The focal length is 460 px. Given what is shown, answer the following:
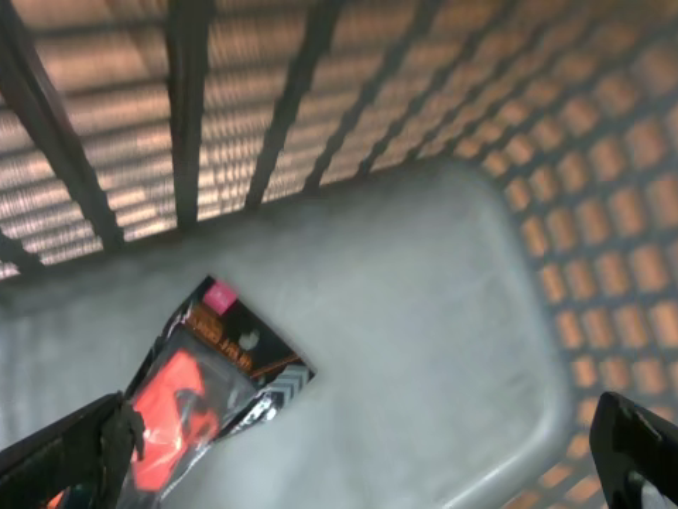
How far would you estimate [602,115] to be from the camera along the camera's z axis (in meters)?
0.250

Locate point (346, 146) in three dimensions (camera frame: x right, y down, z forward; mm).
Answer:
(4, -56, 237)

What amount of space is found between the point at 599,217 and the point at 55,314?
314mm

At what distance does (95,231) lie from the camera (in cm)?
21.2

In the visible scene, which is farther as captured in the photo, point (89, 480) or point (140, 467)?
point (140, 467)

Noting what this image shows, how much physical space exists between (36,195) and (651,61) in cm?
27.3

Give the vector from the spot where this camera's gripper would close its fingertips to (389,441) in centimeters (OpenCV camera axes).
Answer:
(2.8, 8.4, 19.1)

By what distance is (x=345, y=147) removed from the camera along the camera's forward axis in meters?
0.239

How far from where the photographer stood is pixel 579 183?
0.282 metres

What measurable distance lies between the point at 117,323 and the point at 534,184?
27.4 cm

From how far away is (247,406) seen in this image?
256mm

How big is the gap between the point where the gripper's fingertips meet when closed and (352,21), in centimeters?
11.1

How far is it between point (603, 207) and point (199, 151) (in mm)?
237

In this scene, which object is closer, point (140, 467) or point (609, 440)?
point (609, 440)

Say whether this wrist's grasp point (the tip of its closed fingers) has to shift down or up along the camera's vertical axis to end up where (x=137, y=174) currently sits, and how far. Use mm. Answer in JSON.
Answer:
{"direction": "up", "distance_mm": 64}

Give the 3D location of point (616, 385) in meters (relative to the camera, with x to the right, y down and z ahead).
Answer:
(0.188, 0.088, 0.297)

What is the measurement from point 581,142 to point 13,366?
33.3 centimetres

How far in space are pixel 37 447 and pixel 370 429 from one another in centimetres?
23.6

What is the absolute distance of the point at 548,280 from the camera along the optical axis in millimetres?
324

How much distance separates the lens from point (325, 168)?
0.258m

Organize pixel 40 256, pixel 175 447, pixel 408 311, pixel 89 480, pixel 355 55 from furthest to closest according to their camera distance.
1. pixel 408 311
2. pixel 175 447
3. pixel 40 256
4. pixel 355 55
5. pixel 89 480

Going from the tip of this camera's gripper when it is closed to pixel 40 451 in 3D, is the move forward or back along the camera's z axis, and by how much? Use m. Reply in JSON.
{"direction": "back", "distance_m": 0.023}

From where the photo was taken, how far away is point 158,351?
9.79 inches

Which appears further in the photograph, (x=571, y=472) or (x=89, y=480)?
(x=571, y=472)

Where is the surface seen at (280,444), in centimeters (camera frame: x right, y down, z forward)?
(-3.3, 11.0, 26.6)

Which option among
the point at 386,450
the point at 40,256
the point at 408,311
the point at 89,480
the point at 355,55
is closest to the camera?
the point at 89,480

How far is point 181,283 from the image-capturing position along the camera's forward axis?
26.1cm
